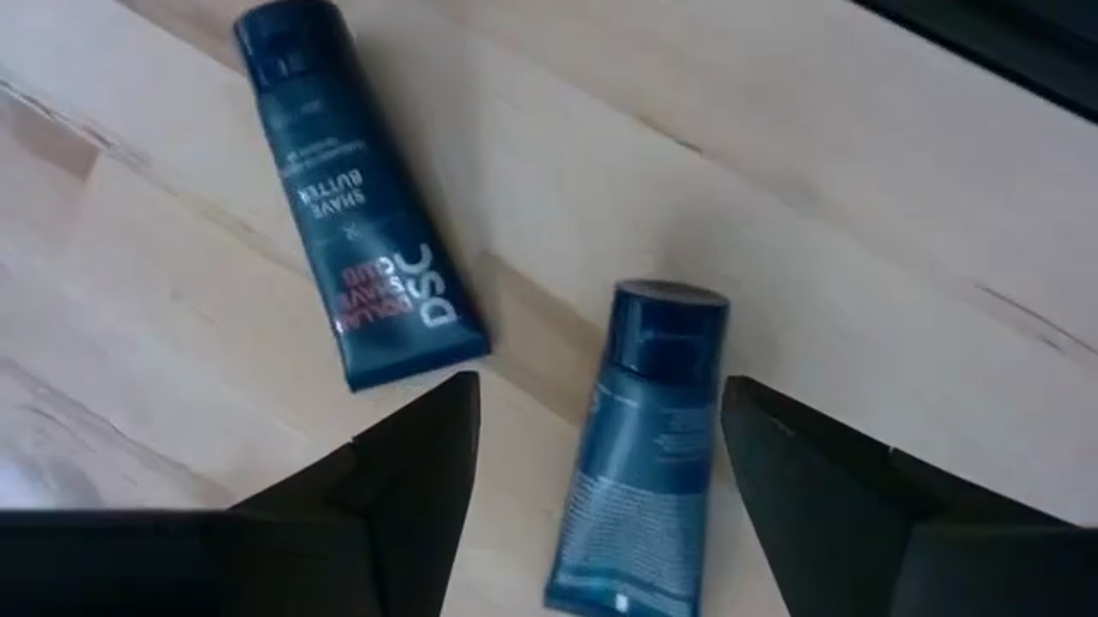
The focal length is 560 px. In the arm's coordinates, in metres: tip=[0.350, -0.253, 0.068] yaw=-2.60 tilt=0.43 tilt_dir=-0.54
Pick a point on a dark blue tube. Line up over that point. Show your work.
Dark blue tube: at (402, 317)
Spot straight below the gripper: (616, 395)
Gap right in the picture ≈ -0.062 m
Gap up in the picture ≈ 0.019 m
Picture right, in the arm's axes = (cos(yaw), sin(yaw)) = (cos(-2.60), sin(-2.60)) = (-0.857, -0.516)
Picture up, in the arm's axes = (-sin(yaw), cos(yaw)) = (0.516, -0.857)
Move = gap right · picture right + gap up · picture up = -0.062 · (-0.857, -0.516) + 0.019 · (0.516, -0.857) = (0.063, 0.016) m
Target = tip + move = (0.350, -0.253) + (0.063, 0.016) = (0.413, -0.237) m
Distance to move = √(0.063² + 0.016²) = 0.065 m
Already lined up (within 0.02 m)? 0.065 ≥ 0.02, so no
